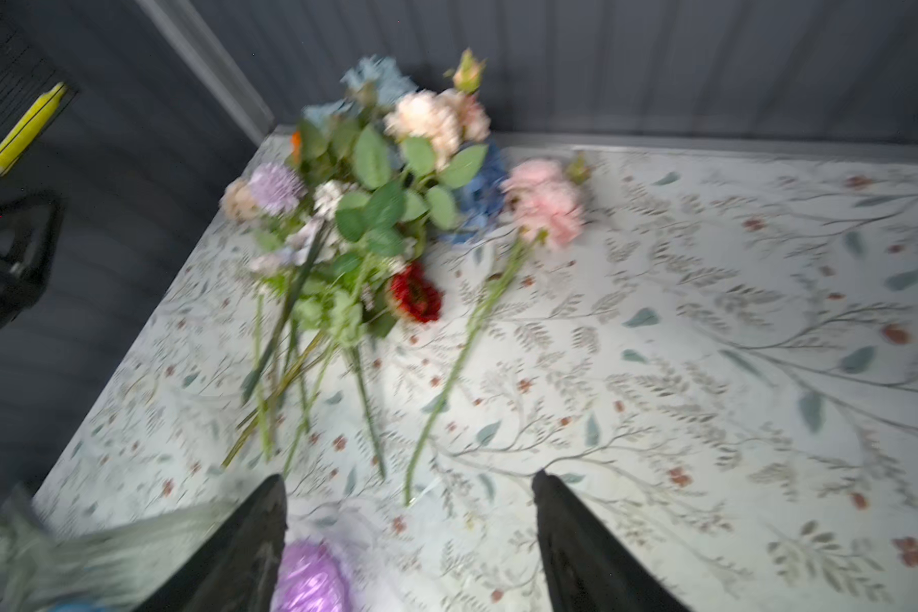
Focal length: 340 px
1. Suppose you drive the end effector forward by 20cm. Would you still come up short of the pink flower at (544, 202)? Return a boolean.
true
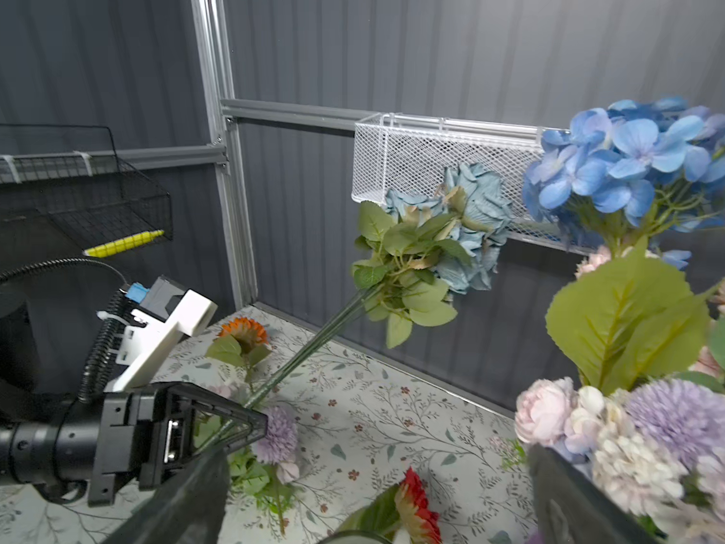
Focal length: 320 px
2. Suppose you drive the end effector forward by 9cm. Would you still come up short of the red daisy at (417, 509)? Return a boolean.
true
